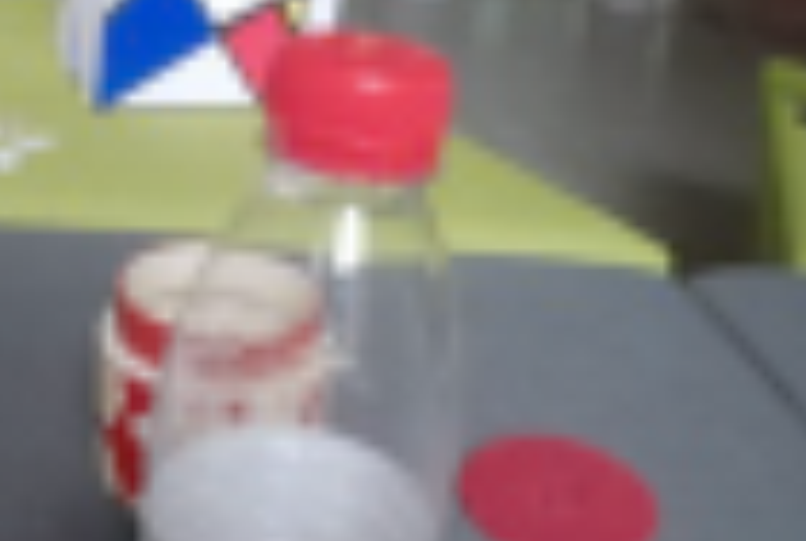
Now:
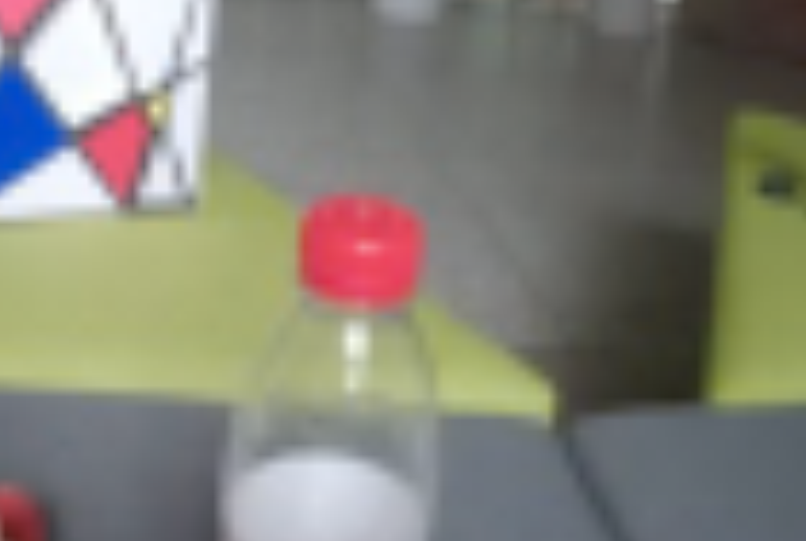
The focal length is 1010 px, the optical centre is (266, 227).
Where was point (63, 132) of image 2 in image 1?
[210, 27]
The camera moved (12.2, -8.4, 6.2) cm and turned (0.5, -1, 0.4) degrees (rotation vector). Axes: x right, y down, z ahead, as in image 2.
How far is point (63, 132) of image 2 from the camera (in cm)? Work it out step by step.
Match in image 1: (210, 27)
Lens distortion: small
Corrected for the turn = (210, 27) rotated by (-0.5, 1, -0.4) degrees = (226, 37)
Disparity in x = 226 - 63 = 163 px
Pixels from centre = 226 - 266 = -40 px
Depth = (focal length * move right - pixels from centre * move ahead) / disparity = (1010 * 12.2 - (-40) * 6.2) / 163 = (12322 - (-248)) / 163 = 12570 / 163 = 77.1 cm
